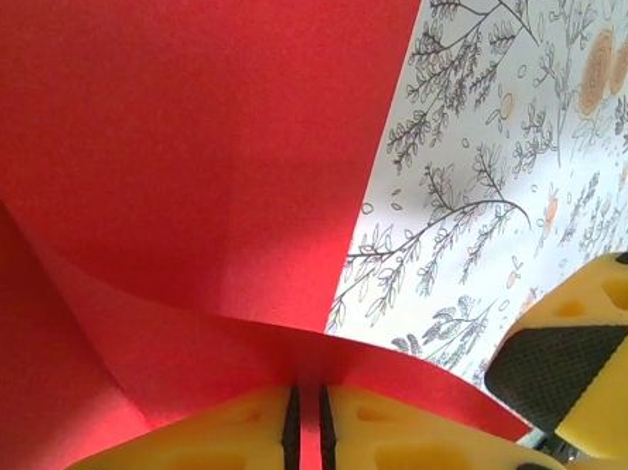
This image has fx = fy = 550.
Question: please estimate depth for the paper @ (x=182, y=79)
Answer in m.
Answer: Looking through the camera, the paper @ (x=182, y=79) is about 0.086 meters away.

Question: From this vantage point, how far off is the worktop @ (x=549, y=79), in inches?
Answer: In this image, the depth of the worktop @ (x=549, y=79) is roughly 8.2 inches.

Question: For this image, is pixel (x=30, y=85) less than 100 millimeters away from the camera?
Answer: Yes.

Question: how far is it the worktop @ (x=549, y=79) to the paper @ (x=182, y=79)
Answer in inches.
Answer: The real-world distance between the worktop @ (x=549, y=79) and the paper @ (x=182, y=79) is approximately 6.6 inches.

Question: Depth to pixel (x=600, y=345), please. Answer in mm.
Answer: The depth of pixel (x=600, y=345) is 102 millimeters.

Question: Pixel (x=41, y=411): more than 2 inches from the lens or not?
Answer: Yes.

